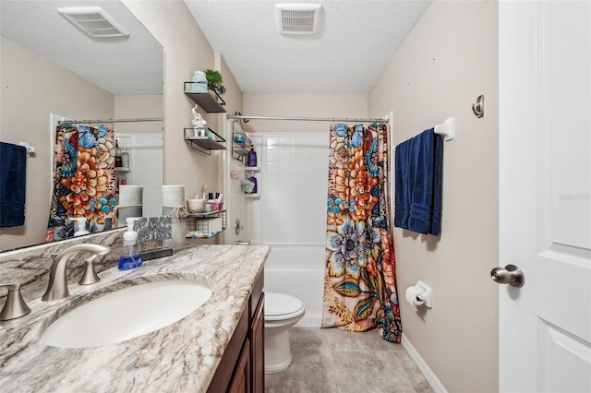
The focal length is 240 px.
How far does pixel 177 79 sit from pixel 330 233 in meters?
1.59

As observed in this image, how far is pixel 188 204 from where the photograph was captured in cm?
140

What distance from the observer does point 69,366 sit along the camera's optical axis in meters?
0.41

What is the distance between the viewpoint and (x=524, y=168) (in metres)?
0.65

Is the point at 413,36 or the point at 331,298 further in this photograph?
the point at 331,298

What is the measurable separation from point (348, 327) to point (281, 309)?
78cm

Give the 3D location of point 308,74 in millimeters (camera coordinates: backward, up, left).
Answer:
(-2369, 1220, -134)

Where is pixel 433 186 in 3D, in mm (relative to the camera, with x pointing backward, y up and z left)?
(-1354, 55, -787)

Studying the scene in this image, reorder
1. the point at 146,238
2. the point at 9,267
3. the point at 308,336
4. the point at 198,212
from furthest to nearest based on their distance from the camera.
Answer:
the point at 308,336 → the point at 198,212 → the point at 146,238 → the point at 9,267

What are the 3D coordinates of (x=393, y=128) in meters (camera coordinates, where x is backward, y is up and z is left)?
(-2.04, 0.58, -0.84)

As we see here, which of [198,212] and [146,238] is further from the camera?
[198,212]

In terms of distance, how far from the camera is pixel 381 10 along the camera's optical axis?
1.54 meters

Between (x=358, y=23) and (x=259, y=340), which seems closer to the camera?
(x=259, y=340)

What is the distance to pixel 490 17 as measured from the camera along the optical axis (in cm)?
100

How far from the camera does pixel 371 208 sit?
208cm

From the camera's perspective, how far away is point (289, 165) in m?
2.92

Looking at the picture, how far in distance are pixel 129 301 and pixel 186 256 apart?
33 centimetres

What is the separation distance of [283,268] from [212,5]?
2.14m

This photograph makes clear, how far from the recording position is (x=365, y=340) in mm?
1905

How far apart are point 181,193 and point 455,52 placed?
5.21 ft

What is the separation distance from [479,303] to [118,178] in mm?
1662

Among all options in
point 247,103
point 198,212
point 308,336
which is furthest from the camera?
point 247,103

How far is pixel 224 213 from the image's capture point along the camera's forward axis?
6.22 ft
